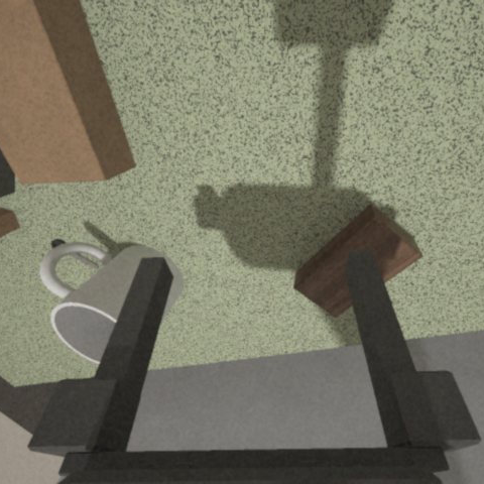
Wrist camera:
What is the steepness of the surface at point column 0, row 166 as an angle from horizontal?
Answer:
~90 degrees
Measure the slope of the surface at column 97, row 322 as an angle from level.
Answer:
~90 degrees
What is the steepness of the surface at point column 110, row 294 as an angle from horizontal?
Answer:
~90 degrees
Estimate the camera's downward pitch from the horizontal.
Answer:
~55 degrees
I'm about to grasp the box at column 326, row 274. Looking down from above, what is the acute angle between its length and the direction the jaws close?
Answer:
~51 degrees
